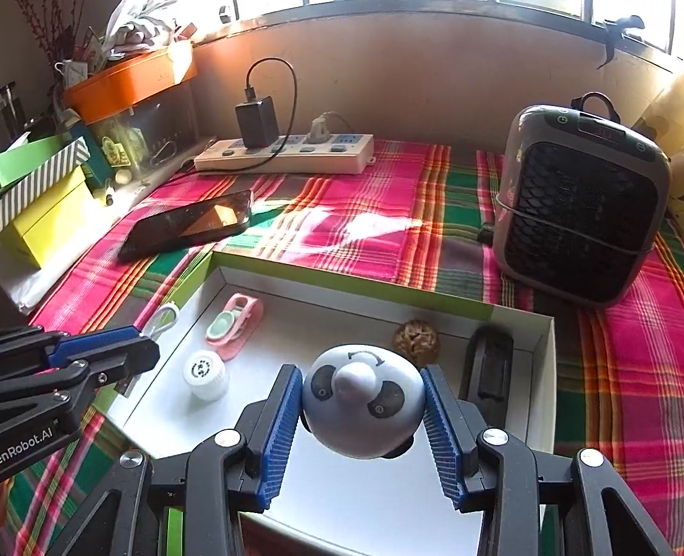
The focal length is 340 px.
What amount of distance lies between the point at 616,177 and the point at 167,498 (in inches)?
9.65

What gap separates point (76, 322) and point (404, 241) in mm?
330

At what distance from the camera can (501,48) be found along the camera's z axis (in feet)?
1.090

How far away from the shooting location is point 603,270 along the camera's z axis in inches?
6.76

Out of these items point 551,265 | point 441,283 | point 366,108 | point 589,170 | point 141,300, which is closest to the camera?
point 589,170

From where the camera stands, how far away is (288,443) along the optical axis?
0.300 feet

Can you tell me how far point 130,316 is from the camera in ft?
0.833

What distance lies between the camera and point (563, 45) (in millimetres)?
285

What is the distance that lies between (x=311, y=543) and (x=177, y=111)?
2.154 feet

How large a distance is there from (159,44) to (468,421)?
2.021 ft

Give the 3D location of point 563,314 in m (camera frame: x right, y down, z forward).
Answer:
(0.161, 0.026, 0.204)

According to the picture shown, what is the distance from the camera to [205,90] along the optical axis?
1.783ft

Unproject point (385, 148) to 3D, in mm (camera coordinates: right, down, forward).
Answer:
(58, -179, 438)

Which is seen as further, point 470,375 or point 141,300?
point 141,300

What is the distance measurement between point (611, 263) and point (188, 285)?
291 mm

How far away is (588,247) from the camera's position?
0.172m

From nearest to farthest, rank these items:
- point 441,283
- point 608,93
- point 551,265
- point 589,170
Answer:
point 589,170, point 551,265, point 441,283, point 608,93

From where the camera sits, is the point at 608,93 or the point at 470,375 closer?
the point at 470,375

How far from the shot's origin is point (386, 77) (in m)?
0.429

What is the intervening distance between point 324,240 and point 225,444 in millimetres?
232

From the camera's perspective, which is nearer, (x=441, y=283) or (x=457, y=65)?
(x=441, y=283)

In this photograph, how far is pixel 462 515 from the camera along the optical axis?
0.126 m

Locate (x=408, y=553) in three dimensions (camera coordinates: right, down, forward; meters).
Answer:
(0.030, 0.130, 0.116)
